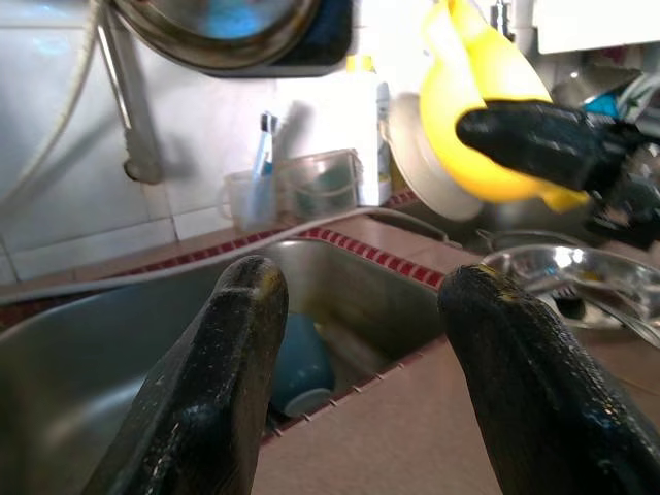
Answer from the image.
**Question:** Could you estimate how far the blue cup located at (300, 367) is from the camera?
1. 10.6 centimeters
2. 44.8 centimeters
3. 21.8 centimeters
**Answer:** 2. 44.8 centimeters

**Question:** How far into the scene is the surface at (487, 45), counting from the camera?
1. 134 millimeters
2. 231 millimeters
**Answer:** 2. 231 millimeters

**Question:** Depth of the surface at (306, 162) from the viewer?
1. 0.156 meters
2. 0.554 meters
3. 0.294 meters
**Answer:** 2. 0.554 meters

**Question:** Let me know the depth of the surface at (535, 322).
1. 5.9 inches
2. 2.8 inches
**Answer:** 2. 2.8 inches

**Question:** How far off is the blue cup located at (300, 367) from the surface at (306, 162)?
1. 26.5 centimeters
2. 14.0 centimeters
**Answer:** 1. 26.5 centimeters

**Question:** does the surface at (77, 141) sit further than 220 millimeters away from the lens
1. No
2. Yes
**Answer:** 2. Yes

